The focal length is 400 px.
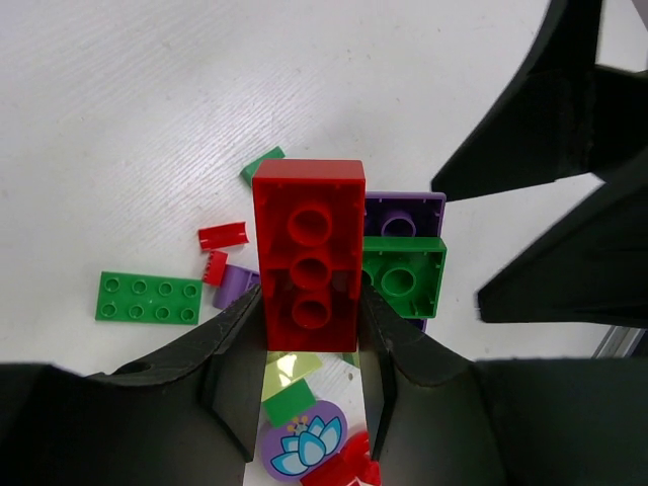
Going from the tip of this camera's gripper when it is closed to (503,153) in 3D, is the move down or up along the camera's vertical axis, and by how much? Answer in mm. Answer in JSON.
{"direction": "up", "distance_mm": 62}

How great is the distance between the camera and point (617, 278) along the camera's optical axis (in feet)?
0.371

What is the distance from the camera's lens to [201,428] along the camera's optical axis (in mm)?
71

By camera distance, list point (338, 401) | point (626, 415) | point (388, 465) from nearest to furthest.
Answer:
1. point (626, 415)
2. point (388, 465)
3. point (338, 401)

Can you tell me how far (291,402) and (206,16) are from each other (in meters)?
0.281

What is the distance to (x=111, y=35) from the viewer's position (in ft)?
0.869

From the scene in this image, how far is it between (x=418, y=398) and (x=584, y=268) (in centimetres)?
8.9

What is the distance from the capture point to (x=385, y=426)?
0.083 meters

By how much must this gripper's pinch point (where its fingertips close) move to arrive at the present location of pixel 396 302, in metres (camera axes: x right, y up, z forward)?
(0.032, -0.004, 0.002)

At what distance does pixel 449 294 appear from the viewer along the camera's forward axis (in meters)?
0.363

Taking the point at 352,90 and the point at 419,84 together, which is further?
the point at 419,84

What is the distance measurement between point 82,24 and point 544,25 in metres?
0.275

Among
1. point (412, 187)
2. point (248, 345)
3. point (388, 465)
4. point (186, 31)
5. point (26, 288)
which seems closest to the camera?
point (388, 465)

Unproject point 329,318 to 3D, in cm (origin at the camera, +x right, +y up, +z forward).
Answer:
(0.1, -2.3, 12.9)

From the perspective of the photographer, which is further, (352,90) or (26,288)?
(352,90)

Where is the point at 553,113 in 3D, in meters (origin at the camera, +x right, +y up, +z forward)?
(0.104, 0.062, 0.180)

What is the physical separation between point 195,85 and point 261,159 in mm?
72

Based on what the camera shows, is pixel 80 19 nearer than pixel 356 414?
Yes

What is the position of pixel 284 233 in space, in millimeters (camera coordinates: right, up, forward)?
(-13, 5, 118)

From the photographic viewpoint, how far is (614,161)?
17.8 cm

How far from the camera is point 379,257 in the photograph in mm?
143

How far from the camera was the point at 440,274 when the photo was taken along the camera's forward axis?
14.3cm

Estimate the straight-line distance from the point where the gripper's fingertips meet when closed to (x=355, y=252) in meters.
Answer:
0.037

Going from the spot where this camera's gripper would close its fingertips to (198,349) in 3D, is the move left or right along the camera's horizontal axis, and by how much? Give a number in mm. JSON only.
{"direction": "left", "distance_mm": 22}

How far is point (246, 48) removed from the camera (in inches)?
11.79

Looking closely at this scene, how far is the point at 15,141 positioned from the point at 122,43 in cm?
9.4

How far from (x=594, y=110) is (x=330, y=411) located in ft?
0.776
